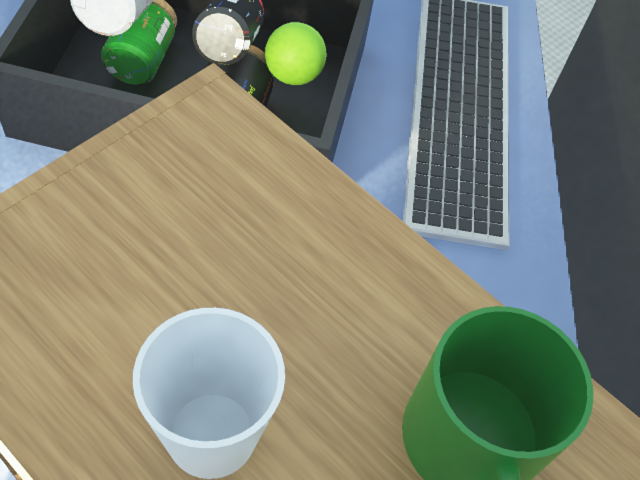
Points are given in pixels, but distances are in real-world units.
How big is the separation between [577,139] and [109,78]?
0.789 m

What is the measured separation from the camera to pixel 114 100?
2.911 feet

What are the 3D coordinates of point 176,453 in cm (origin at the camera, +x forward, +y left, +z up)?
(37.6, 6.8, -10.0)

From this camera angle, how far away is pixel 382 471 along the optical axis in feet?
1.413

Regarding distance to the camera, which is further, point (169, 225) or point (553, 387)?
point (169, 225)

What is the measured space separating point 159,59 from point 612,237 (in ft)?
2.287

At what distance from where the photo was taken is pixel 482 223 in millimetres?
971

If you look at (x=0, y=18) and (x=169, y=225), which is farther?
(x=0, y=18)

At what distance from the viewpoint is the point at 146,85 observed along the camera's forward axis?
105.6cm

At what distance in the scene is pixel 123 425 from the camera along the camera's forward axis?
1.411ft

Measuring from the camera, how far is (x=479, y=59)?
1.126 meters

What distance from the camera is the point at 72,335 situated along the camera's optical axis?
0.455 m

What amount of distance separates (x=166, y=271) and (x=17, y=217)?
10.0 centimetres

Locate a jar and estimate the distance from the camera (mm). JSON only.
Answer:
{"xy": [227, 29], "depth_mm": 889}

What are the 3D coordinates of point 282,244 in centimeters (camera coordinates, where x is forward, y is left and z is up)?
(50.3, 2.4, -0.3)

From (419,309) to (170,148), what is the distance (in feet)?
0.648

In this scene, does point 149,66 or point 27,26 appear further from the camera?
point 149,66

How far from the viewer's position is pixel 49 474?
41.2 cm
